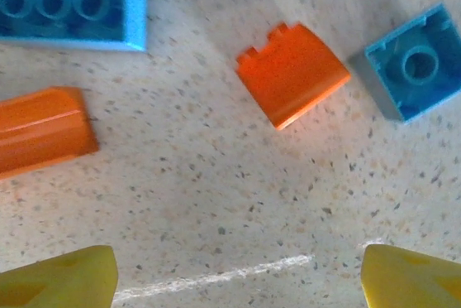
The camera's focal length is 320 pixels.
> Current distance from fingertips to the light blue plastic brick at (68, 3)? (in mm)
115
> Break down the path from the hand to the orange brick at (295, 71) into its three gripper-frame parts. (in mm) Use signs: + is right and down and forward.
+21, -43, +49
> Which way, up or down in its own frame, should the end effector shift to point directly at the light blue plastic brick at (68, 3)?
up
